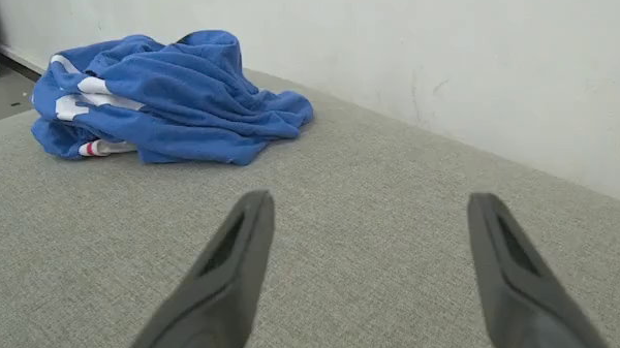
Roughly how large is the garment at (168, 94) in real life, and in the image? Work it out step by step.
Physical size ≈ 23.4 cm
Edges: (33, 92), (305, 98)
Size in pixels = √((305 - 33)² + (98 - 92)²) = 272 px
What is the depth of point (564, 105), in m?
0.551
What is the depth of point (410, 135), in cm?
50.9
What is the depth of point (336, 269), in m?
0.308
